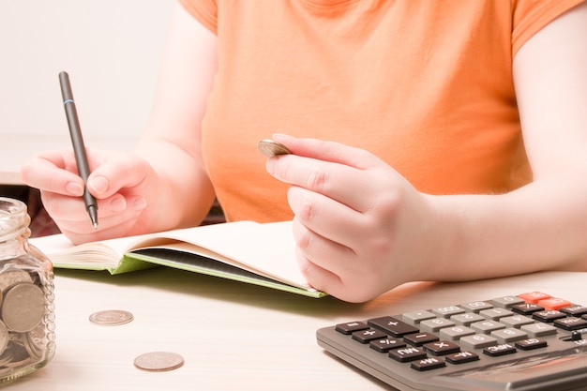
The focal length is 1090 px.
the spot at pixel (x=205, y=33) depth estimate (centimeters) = 109.2
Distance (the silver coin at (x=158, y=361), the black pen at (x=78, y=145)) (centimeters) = 31.1
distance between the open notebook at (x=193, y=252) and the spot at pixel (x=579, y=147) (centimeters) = 32.1
